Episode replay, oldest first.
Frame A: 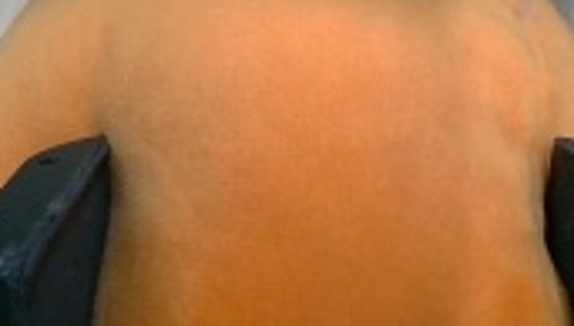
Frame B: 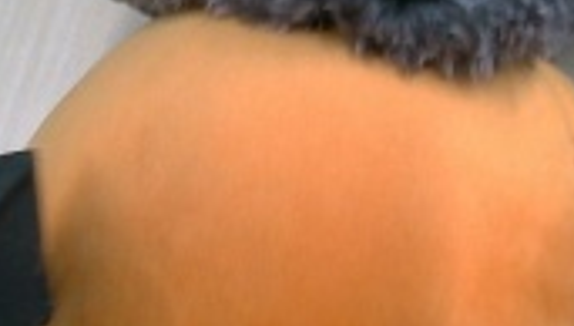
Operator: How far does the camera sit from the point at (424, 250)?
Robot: roughly 9.1 centimeters
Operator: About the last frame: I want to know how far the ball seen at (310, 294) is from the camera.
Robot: roughly 9.0 centimeters
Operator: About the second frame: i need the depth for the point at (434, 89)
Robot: roughly 9.6 centimeters
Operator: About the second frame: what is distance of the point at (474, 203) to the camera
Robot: roughly 9.3 centimeters
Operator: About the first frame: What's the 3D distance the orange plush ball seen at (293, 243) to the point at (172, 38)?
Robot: roughly 2.8 centimeters
